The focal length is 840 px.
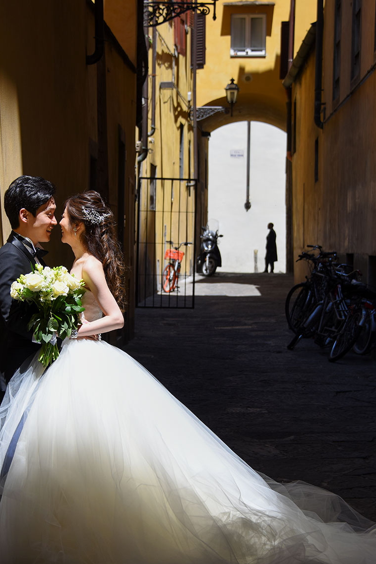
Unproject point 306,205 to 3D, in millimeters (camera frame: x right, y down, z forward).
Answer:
(2630, -1703, 18703)

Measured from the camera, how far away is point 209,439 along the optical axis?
3703 millimetres

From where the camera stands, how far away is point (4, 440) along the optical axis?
3.51 metres

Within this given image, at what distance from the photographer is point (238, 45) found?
27.0 m

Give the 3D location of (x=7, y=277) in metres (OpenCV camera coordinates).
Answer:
(-0.77, -0.02, 3.57)

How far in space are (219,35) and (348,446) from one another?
22934mm

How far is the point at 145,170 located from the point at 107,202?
7.66m

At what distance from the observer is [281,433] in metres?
6.33

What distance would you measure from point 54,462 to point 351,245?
890cm

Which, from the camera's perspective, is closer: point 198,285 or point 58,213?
point 58,213

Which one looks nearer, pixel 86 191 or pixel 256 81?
pixel 86 191

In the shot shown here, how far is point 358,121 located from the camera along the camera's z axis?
11173mm

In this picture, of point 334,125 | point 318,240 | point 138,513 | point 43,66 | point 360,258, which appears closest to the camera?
point 138,513

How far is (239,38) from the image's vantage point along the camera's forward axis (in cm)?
2695

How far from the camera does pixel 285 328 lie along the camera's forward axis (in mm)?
13226

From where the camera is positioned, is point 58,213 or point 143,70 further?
point 143,70

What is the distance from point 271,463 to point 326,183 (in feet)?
32.9

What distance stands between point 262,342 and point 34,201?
806 centimetres

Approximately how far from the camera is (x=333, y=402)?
7.58 metres

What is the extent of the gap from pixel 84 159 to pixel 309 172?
10620 millimetres

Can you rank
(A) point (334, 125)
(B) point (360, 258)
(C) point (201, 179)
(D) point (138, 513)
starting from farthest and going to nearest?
(C) point (201, 179), (A) point (334, 125), (B) point (360, 258), (D) point (138, 513)

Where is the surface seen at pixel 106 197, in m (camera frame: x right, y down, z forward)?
(-0.90, -0.94, 9.32)

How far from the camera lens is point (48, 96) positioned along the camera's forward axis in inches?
247
